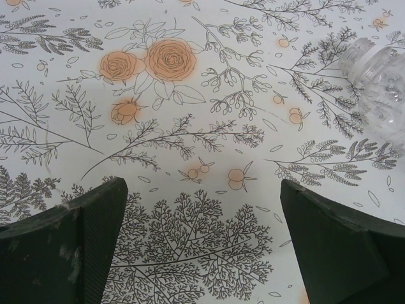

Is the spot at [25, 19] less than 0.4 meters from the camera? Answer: Yes.
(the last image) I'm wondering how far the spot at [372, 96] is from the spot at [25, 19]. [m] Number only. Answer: 0.285
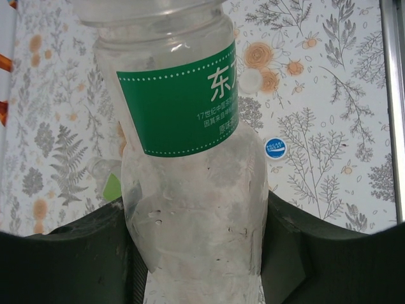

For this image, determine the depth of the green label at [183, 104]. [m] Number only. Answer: 0.064
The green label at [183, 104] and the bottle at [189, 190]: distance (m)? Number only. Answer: 0.029
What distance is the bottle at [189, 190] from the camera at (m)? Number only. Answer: 0.080
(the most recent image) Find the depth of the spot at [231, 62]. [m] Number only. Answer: 0.066
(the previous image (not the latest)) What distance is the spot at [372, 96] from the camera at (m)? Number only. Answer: 0.200
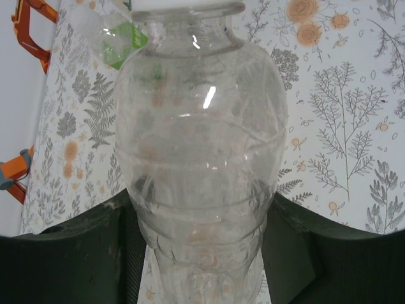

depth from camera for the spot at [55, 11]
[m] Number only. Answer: 0.626
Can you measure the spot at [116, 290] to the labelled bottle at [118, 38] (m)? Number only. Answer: 0.332
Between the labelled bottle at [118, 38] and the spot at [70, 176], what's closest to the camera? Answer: labelled bottle at [118, 38]
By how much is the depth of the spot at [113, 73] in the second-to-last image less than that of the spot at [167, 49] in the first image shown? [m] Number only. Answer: 0.136
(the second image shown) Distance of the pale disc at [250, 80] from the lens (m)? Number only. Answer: 0.352
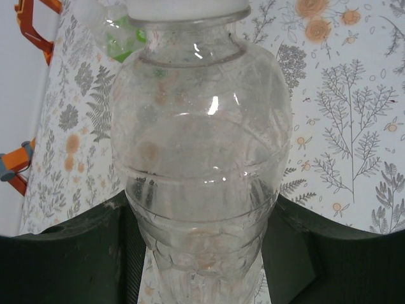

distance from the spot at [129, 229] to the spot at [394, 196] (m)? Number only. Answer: 0.293
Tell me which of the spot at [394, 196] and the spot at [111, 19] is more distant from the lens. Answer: spot at [111, 19]
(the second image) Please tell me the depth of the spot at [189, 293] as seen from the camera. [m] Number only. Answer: 0.100
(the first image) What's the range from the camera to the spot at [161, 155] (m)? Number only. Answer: 0.176
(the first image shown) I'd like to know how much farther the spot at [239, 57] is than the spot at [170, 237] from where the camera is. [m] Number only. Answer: 0.043
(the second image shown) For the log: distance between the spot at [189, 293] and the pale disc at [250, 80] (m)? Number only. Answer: 0.306
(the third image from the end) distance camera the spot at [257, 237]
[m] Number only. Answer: 0.096
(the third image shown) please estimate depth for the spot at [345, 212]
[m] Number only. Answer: 0.292
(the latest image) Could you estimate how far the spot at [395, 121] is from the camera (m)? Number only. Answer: 0.277
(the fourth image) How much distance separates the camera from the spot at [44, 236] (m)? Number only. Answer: 0.065
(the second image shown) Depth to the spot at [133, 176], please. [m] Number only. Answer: 0.084
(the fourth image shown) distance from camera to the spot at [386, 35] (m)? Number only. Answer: 0.291
